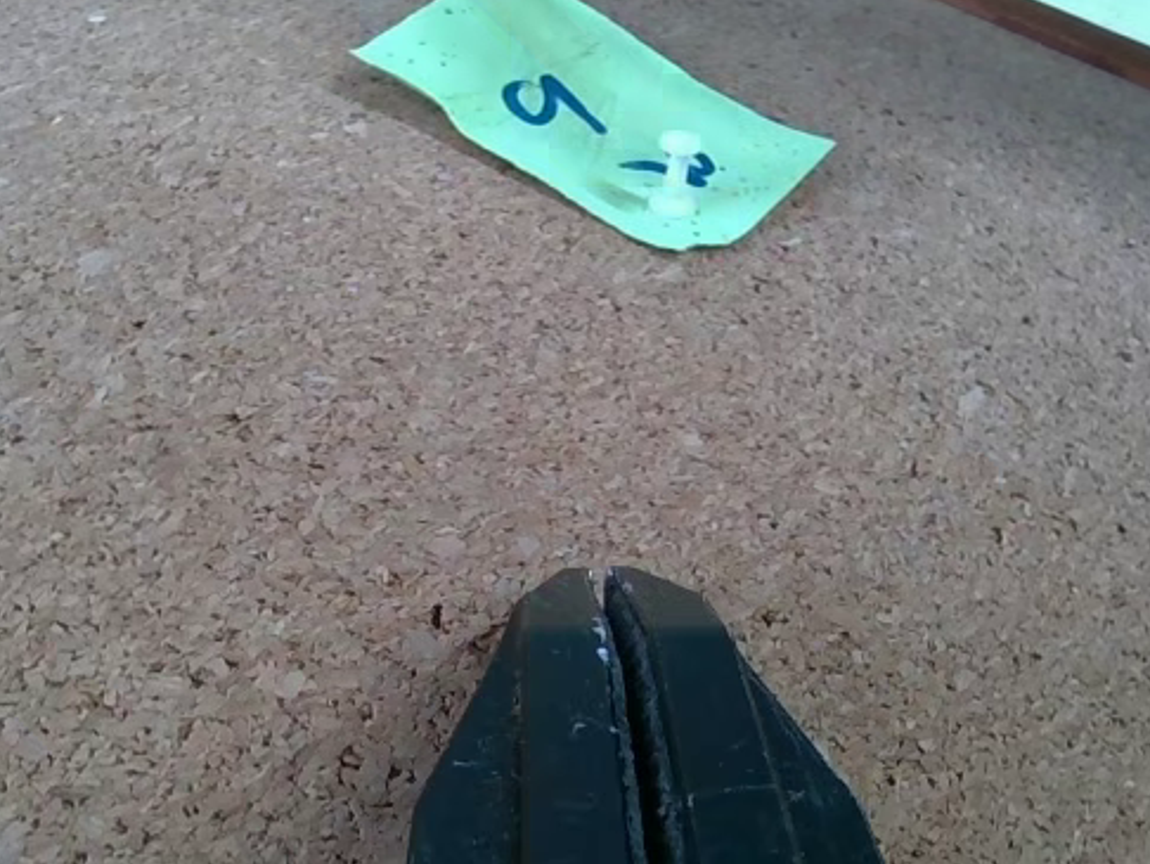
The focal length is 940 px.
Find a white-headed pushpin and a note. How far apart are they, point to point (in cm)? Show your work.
White-headed pushpin: at (675, 176), depth: about 16.4 cm
Note: at (595, 105), depth: about 17.4 cm
Offset across the image: about 2.2 cm
Depth offset = 17.4 - 16.4 = 1.0 cm
Straight-line distance = sqrt(offset across the image^2 + depth offset^2) = sqrt(2.2^2 + 1.0^2) = 2.4 cm
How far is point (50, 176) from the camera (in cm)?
14.3
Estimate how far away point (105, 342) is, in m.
0.124
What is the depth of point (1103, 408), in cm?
14.6
